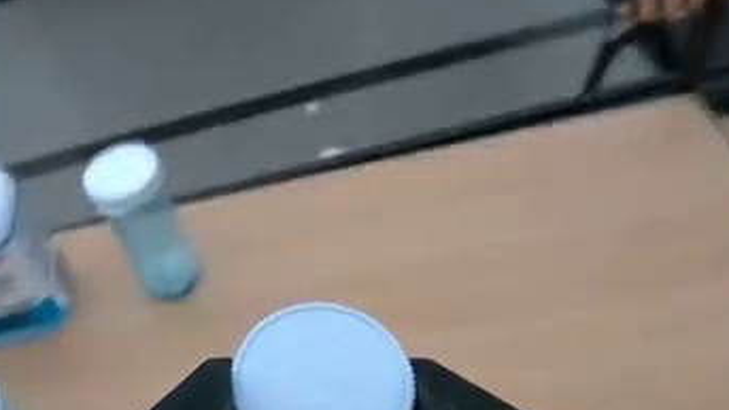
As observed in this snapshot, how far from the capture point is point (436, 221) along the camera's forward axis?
0.904 feet

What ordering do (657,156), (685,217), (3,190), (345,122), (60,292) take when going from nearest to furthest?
(3,190) < (60,292) < (685,217) < (657,156) < (345,122)

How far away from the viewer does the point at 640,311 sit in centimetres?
24.4

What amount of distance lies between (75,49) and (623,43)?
4.775 feet

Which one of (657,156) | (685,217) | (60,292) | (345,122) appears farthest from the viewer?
(345,122)

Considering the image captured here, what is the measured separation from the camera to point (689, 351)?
233 mm

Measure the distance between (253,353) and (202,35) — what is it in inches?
77.05

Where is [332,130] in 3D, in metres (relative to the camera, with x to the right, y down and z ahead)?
(-0.080, -0.168, 1.625)

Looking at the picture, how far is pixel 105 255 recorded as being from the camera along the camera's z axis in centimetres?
27.5

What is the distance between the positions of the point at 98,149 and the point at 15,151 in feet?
0.796

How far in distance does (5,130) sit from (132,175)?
5.858 ft

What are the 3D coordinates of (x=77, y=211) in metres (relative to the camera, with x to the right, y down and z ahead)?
(-0.663, 0.011, 1.521)

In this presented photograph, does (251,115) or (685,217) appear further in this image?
(251,115)

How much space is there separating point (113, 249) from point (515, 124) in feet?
0.643

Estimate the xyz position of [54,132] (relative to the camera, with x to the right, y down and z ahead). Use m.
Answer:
(-0.811, -0.193, 1.727)

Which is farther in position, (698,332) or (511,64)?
(511,64)

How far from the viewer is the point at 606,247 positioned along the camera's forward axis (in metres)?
0.262

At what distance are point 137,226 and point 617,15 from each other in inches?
68.66

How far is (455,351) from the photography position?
0.237 meters

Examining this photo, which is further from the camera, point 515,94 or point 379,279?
point 515,94

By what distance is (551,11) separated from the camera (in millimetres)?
1838

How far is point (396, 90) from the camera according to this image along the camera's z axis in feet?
5.562

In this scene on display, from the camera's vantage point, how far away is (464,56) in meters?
1.755
